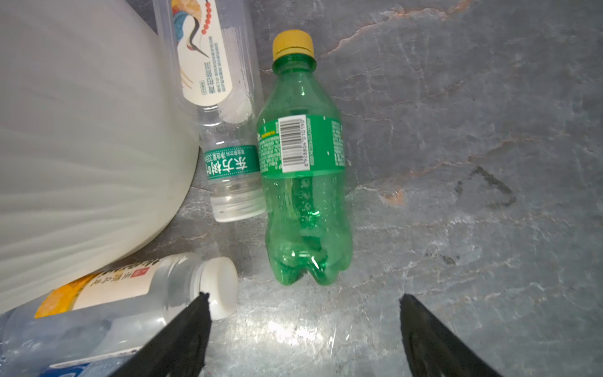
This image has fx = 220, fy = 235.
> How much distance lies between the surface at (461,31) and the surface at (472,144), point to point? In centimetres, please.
Approximately 9.1 cm
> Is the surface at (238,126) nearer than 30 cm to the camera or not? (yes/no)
Yes
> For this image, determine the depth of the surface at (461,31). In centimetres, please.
Approximately 18.1 cm
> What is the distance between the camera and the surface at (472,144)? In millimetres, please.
Approximately 182 mm
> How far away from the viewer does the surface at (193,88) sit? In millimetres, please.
Approximately 138 mm
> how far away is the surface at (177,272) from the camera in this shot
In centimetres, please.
Approximately 15.4 cm
